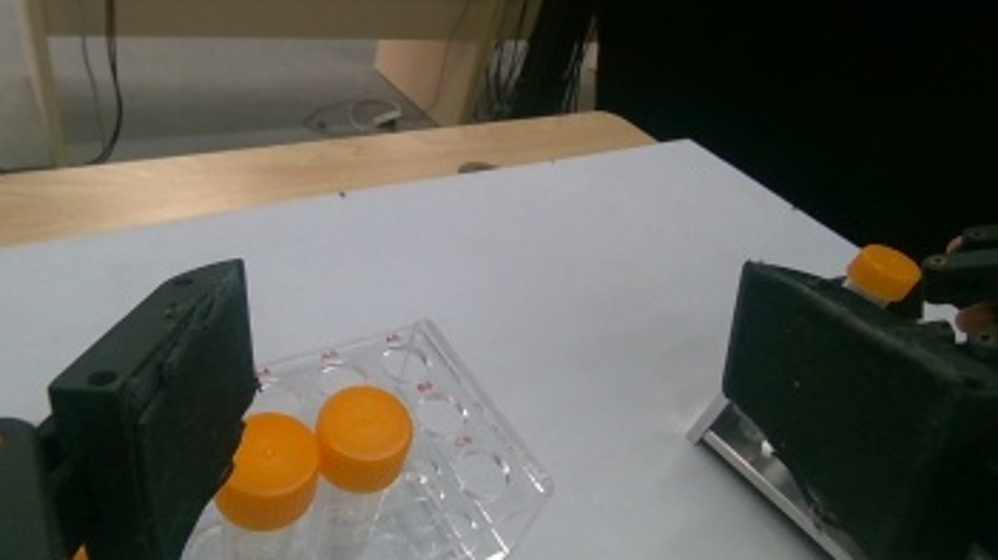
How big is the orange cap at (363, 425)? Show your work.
Actual size ≈ 2.2 cm
Opposite edges: (363, 388), (363, 490)
Apparent size = 490 − 388 = 102 px
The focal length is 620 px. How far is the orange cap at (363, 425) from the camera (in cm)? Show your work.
Depth = focal length × actual size ÷ apparent size = 620 × 2.2 ÷ 102 = 13.4 cm
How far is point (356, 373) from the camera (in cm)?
21.1
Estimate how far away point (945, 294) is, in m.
0.252
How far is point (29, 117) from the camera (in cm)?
169.8
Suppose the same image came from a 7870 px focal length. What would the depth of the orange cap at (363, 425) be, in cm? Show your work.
Depth = focal length × actual size ÷ apparent size = 7870 × 2.2 ÷ 102 = 169.7 cm
